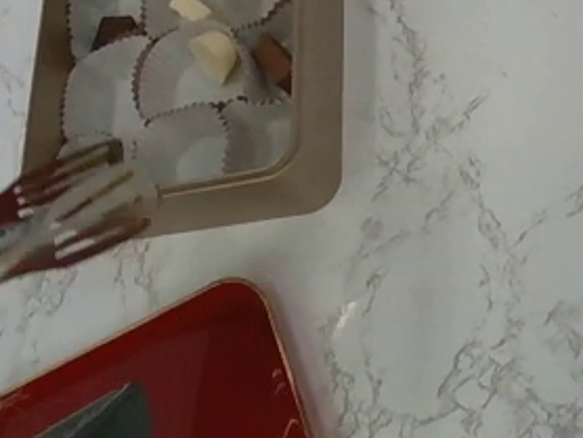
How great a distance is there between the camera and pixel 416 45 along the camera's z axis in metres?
0.485

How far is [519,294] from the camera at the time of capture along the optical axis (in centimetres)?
40.5

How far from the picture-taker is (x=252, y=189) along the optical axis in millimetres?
448

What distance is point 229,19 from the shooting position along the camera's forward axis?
20.54 inches

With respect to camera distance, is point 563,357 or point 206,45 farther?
point 206,45

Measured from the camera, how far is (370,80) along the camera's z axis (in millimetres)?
491

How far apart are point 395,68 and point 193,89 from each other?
5.14 inches

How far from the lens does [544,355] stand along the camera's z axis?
389 mm

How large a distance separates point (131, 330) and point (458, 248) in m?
0.194

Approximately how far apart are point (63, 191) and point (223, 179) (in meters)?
0.109

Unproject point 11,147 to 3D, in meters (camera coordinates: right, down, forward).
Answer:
(-0.197, -0.049, 0.610)

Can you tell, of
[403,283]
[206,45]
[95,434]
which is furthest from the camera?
[206,45]

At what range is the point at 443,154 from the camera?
45.2cm

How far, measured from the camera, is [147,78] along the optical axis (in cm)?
53.3

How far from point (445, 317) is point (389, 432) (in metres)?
0.066

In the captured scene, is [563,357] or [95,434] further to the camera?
[563,357]

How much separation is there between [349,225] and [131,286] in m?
0.148

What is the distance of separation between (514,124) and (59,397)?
12.45 inches

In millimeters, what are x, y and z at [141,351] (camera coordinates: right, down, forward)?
(-88, 79, 492)

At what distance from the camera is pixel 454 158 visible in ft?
1.472

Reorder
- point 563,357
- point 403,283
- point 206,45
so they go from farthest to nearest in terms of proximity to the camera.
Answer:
point 206,45
point 403,283
point 563,357

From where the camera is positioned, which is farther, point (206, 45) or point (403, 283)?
point (206, 45)

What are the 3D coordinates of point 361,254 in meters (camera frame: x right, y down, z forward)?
(0.040, 0.020, 0.454)
